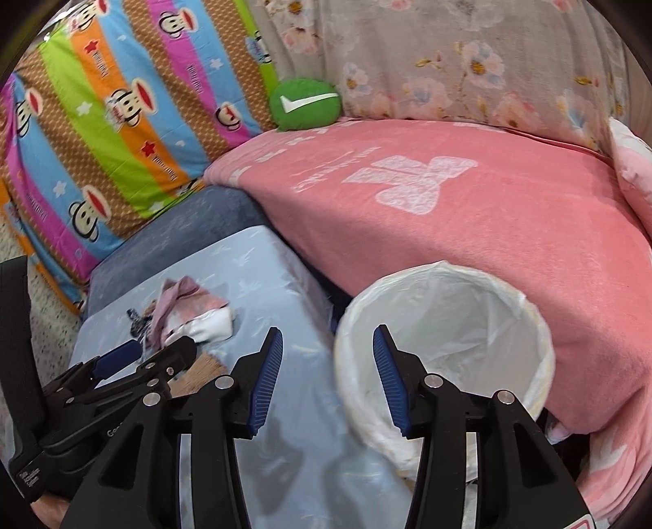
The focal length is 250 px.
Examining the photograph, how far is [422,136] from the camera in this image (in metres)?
0.63

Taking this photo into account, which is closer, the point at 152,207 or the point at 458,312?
the point at 458,312

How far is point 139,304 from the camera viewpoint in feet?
1.46

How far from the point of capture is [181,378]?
0.26m

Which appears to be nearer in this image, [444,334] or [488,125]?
[444,334]

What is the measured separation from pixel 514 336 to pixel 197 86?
1253 mm

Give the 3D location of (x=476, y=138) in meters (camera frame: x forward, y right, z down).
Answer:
(0.556, 0.426, -0.389)

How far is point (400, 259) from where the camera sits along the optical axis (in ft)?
1.25

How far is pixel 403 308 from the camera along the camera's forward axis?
0.34 m

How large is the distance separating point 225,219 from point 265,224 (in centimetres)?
14.3

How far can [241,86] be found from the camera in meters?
0.88

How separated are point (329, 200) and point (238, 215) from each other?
1.399 ft

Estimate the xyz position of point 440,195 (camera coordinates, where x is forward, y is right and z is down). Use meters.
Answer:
(0.386, 0.193, -0.134)

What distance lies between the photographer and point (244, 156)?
35.79 inches

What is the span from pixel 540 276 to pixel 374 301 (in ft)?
0.72

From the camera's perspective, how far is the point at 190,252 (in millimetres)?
690

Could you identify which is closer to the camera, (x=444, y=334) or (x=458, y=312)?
(x=458, y=312)

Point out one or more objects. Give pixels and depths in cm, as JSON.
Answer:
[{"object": "white lined bin", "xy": [448, 317], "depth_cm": 34.8}]
